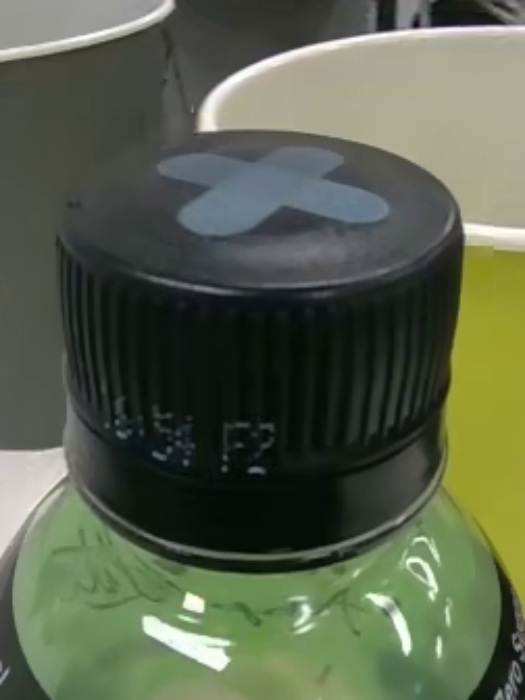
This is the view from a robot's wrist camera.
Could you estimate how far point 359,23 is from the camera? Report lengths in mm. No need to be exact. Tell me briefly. Looking through the camera, point 359,23 is about 3528 millimetres away.
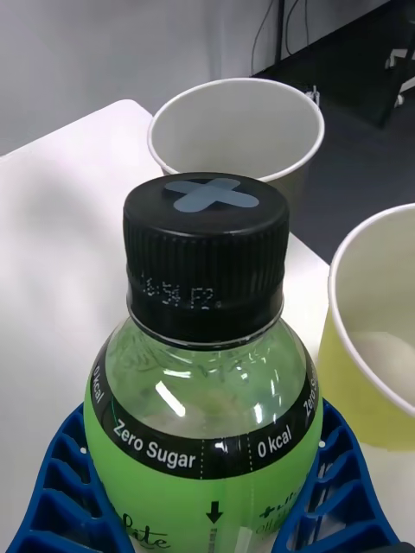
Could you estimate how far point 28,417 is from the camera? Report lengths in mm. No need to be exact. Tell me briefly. Looking through the camera, point 28,417 is about 465 millimetres away.
